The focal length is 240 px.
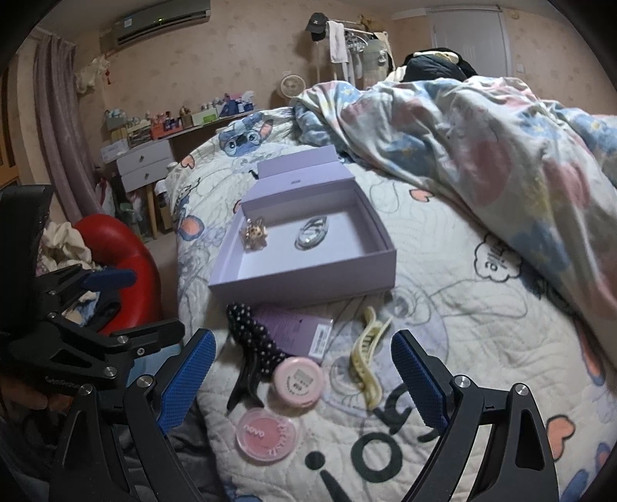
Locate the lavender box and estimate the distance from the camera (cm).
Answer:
(305,278), 26.0 cm

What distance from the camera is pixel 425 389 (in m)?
0.073

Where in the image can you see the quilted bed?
(463,328)

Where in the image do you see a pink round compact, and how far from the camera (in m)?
[299,380], 0.200 m

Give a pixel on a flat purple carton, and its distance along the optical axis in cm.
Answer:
[301,328], 25.4 cm

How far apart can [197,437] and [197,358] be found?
22.9cm

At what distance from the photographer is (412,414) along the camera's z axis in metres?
0.172

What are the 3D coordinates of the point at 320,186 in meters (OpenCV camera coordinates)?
(0.030, -0.140, 0.415)

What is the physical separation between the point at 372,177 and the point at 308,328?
0.425 m

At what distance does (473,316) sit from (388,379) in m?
0.136

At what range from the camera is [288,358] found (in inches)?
8.41

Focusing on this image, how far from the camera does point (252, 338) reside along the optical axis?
0.229 metres

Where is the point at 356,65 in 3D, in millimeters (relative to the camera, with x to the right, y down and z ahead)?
(446, -1694, 1464)

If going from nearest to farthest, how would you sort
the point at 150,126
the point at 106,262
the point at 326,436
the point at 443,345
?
1. the point at 326,436
2. the point at 443,345
3. the point at 106,262
4. the point at 150,126

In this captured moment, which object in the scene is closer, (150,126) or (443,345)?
(443,345)

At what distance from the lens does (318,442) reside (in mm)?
169

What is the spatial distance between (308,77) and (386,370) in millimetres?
2373

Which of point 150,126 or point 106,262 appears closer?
point 106,262

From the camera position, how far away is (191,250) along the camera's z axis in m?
0.410

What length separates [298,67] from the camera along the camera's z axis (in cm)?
162.3

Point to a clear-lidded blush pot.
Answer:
(268, 435)

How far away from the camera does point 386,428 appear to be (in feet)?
0.555

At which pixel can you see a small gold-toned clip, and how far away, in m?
[255,232], 0.388 m
